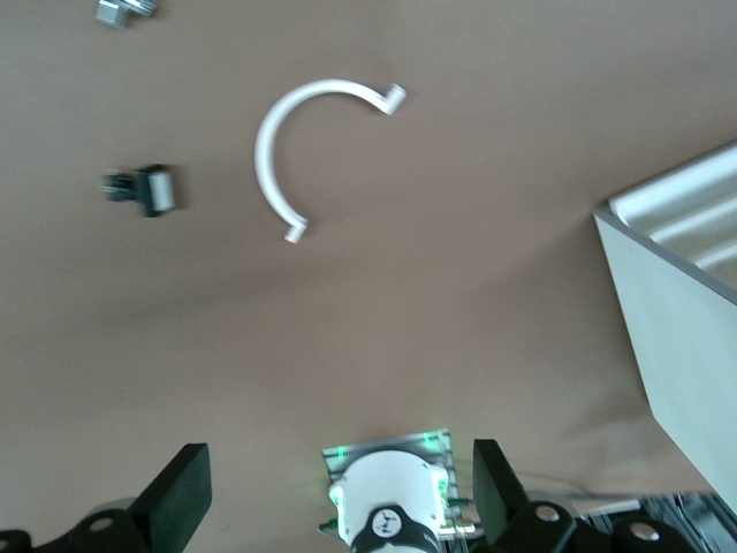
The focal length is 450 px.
Input: Estimate the true distance between point (317, 386) and point (470, 106).
a: 401 millimeters
b: 213 millimeters
Output: a
Input: Estimate the true distance between point (699, 293) and point (263, 387).
a: 505 millimeters
b: 937 millimeters
Output: a
Input: Estimate the true distance between point (84, 514) and point (50, 394).
a: 395 millimeters
b: 90 millimeters
c: 241 millimeters
d: 147 millimeters
Output: c
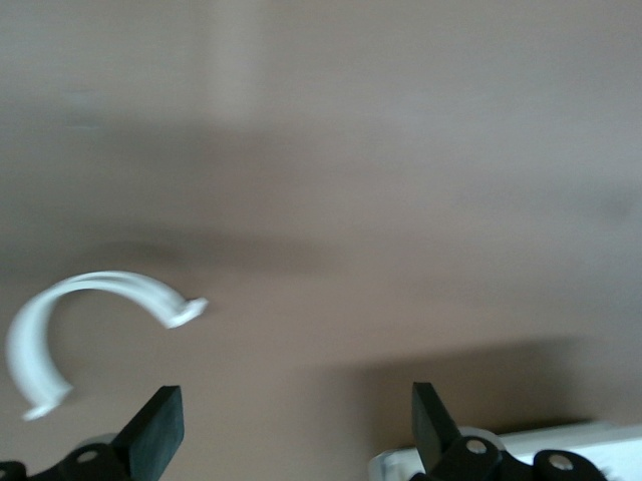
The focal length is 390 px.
Input: Estimate the true distance between point (137, 328) and point (330, 433).
a: 151 millimeters
b: 63 millimeters
c: 98 millimeters
d: 234 millimeters
Output: d
Input: Estimate the true distance between point (279, 367) and point (177, 370).
a: 104 millimeters
b: 56 millimeters
Output: a
Input: Estimate the true distance between point (132, 282) and point (278, 275).
a: 270 millimeters
b: 134 millimeters
Output: b
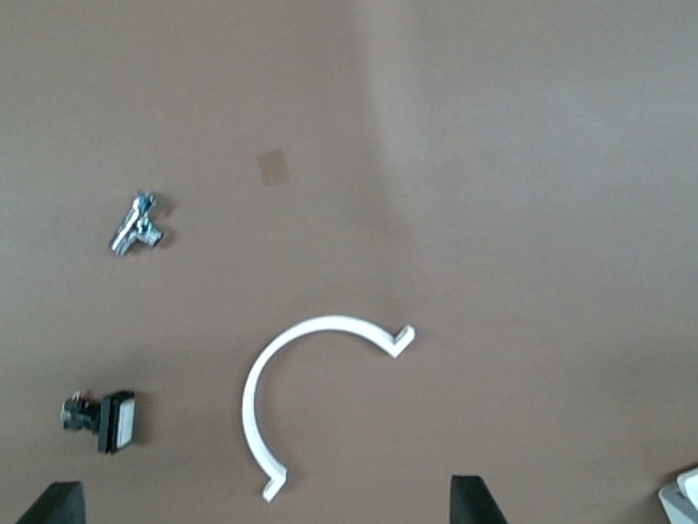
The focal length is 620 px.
Input: Estimate the true distance between point (157, 285) and point (513, 90).
a: 174 millimeters
b: 366 millimeters
c: 39 millimeters
d: 83 millimeters
Output: b
Input: Estimate the true distance between point (101, 336) and point (376, 45).
a: 125 millimeters
b: 365 millimeters
c: 73 millimeters
d: 214 millimeters
Output: b
Input: Estimate the true distance between point (42, 210) and point (82, 120).
a: 49 millimeters
b: 26 millimeters
c: 91 millimeters
d: 14 millimeters
Output: c
